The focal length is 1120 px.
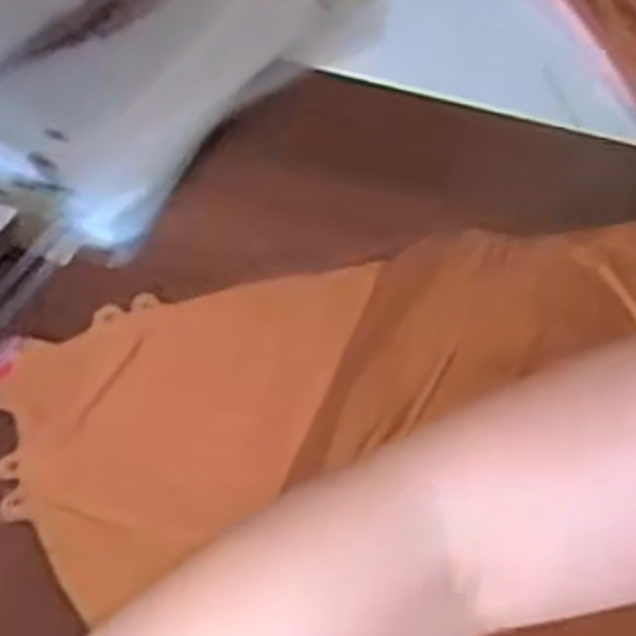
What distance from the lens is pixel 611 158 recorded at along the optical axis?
60.8cm

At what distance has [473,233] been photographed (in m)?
0.579

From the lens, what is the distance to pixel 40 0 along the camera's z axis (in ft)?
2.430

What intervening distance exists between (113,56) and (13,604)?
35.4cm

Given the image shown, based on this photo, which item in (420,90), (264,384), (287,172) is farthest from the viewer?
(420,90)

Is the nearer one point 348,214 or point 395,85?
point 348,214

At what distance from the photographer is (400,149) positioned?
0.617m

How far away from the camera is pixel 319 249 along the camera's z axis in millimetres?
595

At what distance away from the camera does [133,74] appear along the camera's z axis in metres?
0.692

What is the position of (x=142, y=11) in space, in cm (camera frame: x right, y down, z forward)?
(-11.5, -20.1, 73.3)

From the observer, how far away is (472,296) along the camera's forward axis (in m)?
0.567

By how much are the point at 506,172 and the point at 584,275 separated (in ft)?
0.252

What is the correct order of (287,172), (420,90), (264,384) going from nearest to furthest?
1. (264,384)
2. (287,172)
3. (420,90)

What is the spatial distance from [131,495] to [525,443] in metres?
0.234

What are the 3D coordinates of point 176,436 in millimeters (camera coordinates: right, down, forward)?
(-64, 53, 534)

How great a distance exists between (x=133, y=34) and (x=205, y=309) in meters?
0.232

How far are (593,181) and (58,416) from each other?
298 millimetres

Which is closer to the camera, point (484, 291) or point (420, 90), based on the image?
point (484, 291)

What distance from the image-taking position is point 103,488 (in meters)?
0.520

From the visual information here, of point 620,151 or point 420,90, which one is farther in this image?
point 420,90

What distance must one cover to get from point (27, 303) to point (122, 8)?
243 mm

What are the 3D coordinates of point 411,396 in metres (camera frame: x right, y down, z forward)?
(0.045, 0.037, 0.548)

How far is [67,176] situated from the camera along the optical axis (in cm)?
63.1
